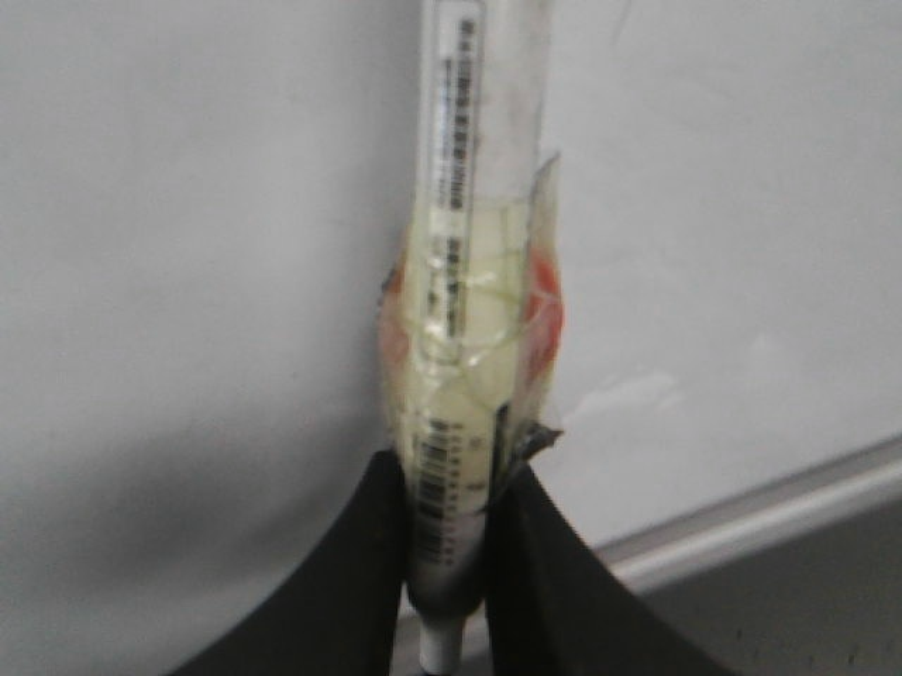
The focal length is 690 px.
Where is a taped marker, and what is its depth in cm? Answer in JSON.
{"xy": [472, 354], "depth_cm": 8.8}
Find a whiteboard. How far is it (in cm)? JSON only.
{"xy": [185, 254], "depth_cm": 12.3}
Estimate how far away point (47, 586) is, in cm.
15.0
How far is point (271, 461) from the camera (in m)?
0.147
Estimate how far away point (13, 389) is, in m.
0.129
